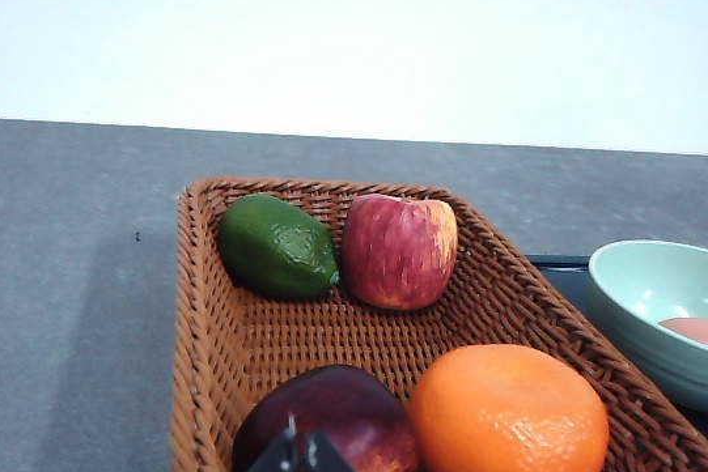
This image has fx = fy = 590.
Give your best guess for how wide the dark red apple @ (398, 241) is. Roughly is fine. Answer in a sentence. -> The dark red apple @ (398, 241) has a width of 7 cm.
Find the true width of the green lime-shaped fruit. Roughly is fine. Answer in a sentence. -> Measured across, the green lime-shaped fruit comes to 6 cm.
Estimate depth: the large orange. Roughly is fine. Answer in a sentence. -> The large orange appears at a camera distance of 22 cm.
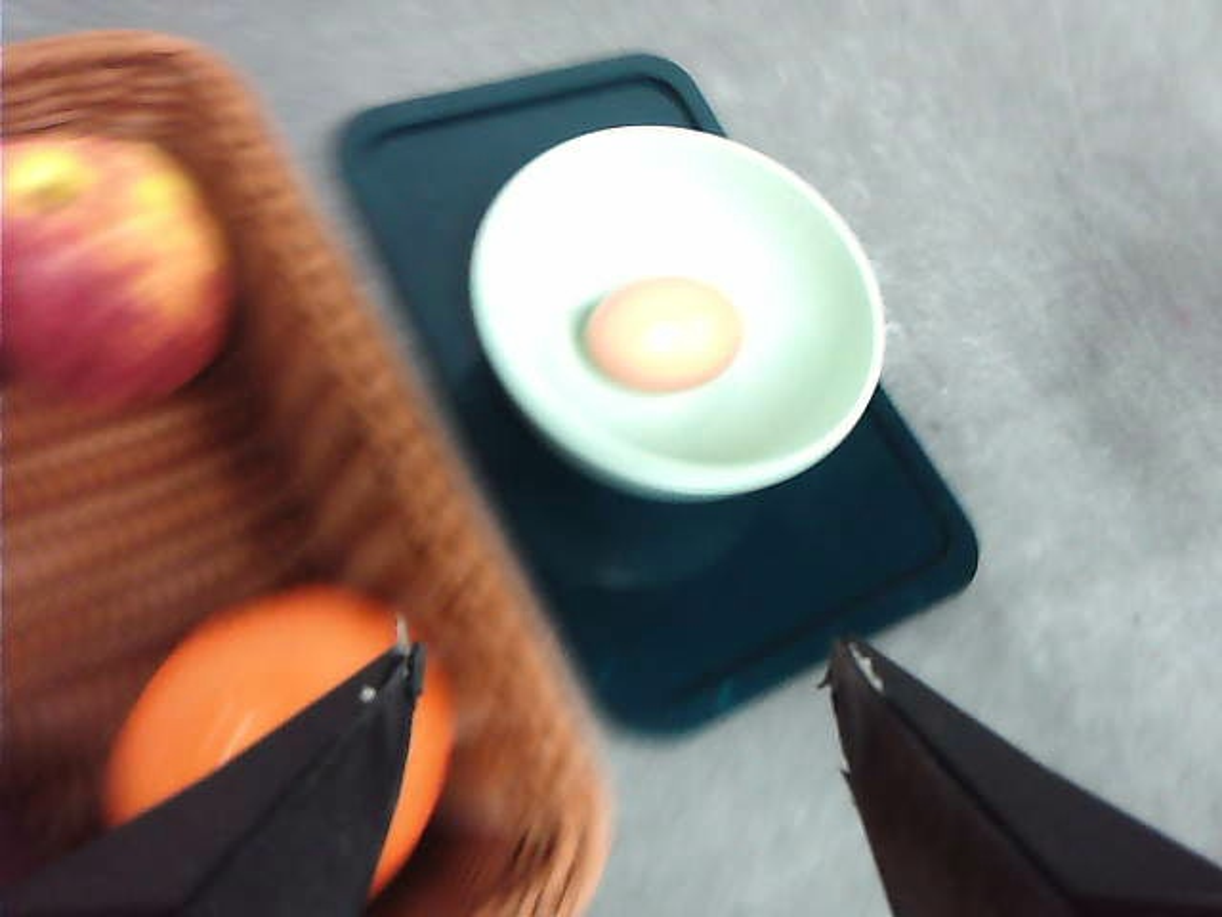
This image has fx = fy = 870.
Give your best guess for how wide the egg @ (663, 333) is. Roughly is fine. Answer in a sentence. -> The egg @ (663, 333) has a width of 6 cm.
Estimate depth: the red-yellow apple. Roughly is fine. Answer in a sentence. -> The red-yellow apple appears at a camera distance of 23 cm.
